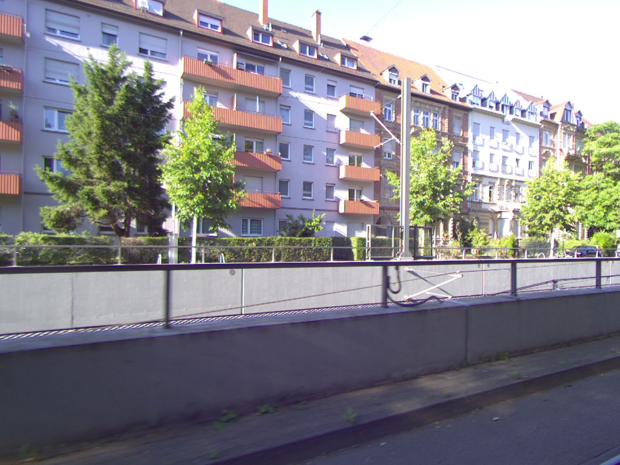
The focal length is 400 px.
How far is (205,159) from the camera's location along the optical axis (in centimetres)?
1865

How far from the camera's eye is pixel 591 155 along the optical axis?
45.9m

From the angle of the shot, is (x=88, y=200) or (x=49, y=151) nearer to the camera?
(x=88, y=200)

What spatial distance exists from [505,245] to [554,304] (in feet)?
114

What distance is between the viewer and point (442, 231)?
40.0 meters

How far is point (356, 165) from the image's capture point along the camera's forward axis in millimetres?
34266

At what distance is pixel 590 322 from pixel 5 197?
2891 cm

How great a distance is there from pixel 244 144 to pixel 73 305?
29.0m

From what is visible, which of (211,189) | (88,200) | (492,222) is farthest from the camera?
(492,222)

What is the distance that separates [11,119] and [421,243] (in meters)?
23.8

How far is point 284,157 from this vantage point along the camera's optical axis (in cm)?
3229

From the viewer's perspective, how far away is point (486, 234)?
43459 millimetres

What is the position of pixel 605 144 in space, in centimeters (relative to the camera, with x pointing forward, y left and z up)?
(4588, -3575, 1028)

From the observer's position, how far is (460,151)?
41.6 meters

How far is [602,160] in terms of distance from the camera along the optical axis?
150ft

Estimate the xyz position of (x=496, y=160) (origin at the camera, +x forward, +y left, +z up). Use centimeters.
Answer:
(4432, -2146, 788)

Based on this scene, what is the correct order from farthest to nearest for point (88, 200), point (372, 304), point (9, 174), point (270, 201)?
1. point (270, 201)
2. point (9, 174)
3. point (88, 200)
4. point (372, 304)

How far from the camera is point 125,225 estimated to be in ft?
79.5

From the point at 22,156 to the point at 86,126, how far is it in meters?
7.23

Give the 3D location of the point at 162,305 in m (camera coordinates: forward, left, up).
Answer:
(10.28, 3.71, -1.77)

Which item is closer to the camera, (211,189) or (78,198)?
(211,189)

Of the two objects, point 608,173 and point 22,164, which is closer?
point 22,164

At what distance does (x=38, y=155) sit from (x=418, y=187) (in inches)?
953
